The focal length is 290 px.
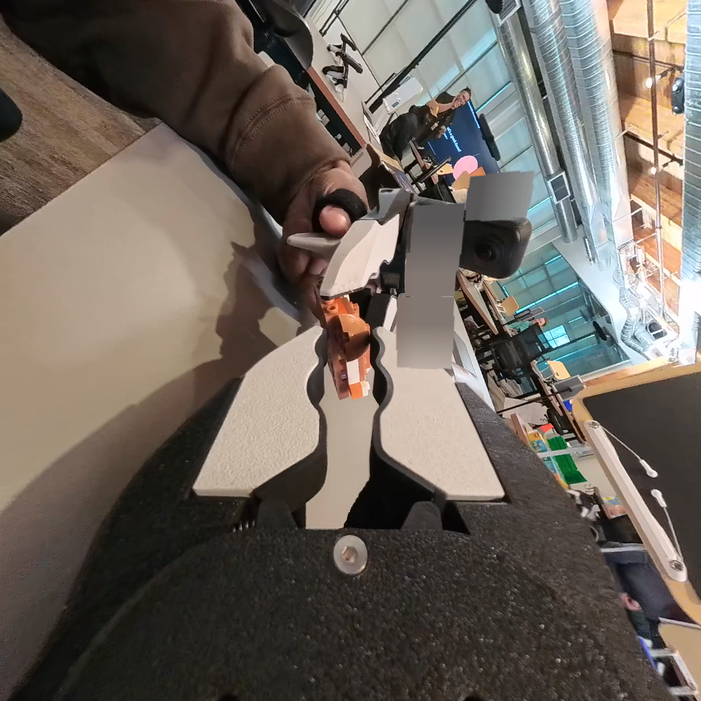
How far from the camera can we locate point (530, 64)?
175.65 inches

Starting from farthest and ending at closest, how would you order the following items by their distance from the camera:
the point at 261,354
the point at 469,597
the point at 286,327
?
the point at 286,327 → the point at 261,354 → the point at 469,597

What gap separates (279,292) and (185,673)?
0.793ft

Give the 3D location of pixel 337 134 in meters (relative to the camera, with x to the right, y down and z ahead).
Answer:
(-0.075, -1.206, 1.645)

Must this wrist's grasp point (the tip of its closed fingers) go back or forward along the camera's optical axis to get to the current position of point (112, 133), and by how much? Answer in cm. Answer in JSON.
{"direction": "forward", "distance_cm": 105.0}

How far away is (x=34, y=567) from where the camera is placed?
9.4 cm

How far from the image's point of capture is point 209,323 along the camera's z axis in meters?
0.187

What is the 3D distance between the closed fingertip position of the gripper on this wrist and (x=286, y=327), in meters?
0.113

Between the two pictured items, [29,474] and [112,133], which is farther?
[112,133]

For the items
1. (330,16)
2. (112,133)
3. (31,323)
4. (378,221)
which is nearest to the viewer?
(31,323)

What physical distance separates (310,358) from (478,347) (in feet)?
16.776

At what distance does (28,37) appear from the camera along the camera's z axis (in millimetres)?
208

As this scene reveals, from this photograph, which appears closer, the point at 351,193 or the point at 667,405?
the point at 351,193

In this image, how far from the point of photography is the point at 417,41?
4.497 m

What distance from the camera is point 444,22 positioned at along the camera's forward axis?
4397 mm

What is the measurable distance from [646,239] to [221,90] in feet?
21.580

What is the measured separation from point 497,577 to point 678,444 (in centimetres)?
62.4

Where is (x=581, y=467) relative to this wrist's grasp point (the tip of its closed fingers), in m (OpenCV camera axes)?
(3.624, 1.842, 4.463)

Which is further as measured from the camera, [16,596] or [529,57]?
[529,57]

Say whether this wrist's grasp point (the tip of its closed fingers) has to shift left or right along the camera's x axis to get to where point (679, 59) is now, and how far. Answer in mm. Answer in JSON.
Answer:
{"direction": "right", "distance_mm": 3225}

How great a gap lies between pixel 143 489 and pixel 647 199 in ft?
21.031

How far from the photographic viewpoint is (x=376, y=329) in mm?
123

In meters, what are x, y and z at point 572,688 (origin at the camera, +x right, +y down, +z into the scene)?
(0.029, 0.043, 0.038)

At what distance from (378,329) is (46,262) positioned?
0.153m

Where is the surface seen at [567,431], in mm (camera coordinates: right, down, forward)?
(3504, 1312, 4748)

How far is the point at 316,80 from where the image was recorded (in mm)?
1347

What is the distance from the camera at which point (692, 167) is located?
2494 mm
